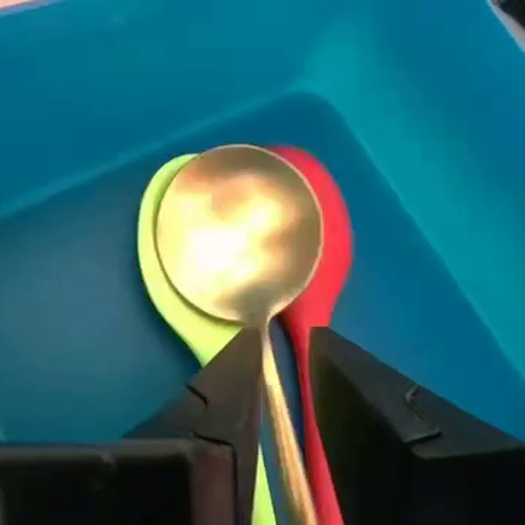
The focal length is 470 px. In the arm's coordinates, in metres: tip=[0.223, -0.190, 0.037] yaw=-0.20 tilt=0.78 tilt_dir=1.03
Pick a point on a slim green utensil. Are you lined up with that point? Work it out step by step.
Slim green utensil: pixel (203, 333)
Going straight down, the gripper lands at: (233, 367)
Gap right in the picture ≈ -0.014 m
Gap up in the picture ≈ 0.007 m
Picture right, in the arm's axes = (cos(yaw), sin(yaw)) = (cos(-0.20), sin(-0.20)) = (0.980, -0.199)
Picture up, in the arm's axes = (-sin(yaw), cos(yaw)) = (0.199, 0.980)
Move = gap right · picture right + gap up · picture up = -0.014 · (0.980, -0.199) + 0.007 · (0.199, 0.980) = (-0.012, 0.010) m
Goal = tip + move = (0.223, -0.190) + (-0.012, 0.010) = (0.211, -0.180) m
Length of the move = √((-0.012)² + 0.010²) = 0.016 m
Lined up (within 0.02 m)? 0.016 < 0.02, so yes
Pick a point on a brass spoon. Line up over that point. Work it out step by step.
Brass spoon: pixel (239, 213)
Going straight down, the gripper lands at: (233, 367)
Gap right in the picture ≈ -0.007 m
Gap up in the picture ≈ 0.038 m
Picture right, in the arm's axes = (cos(yaw), sin(yaw)) = (cos(-0.20), sin(-0.20)) = (0.980, -0.199)
Picture up, in the arm's axes = (-sin(yaw), cos(yaw)) = (0.199, 0.980)
Move = gap right · picture right + gap up · picture up = -0.007 · (0.980, -0.199) + 0.038 · (0.199, 0.980) = (0.001, 0.039) m
Goal = tip + move = (0.223, -0.190) + (0.001, 0.039) = (0.224, -0.151) m
Length of the move = √(0.001² + 0.039²) = 0.039 m
Lined up to begin with (within 0.02 m)? 0.039 ≥ 0.02, so no
